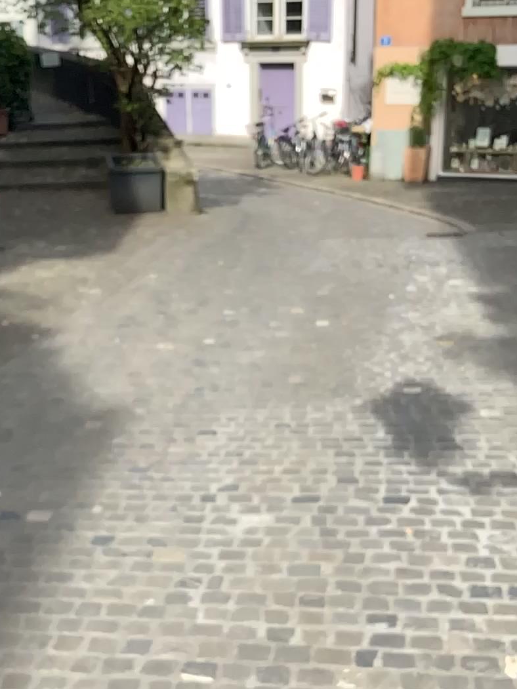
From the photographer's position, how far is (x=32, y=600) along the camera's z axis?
320cm

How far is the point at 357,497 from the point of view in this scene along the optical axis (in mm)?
3962

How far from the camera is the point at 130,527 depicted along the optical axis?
3.76 meters

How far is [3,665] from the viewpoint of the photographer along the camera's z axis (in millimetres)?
2827

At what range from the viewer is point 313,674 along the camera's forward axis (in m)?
2.77

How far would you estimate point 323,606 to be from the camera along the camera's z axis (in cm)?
315

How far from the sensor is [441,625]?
3.02 meters

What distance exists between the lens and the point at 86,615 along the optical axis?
3.11 metres

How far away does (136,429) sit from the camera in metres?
4.86
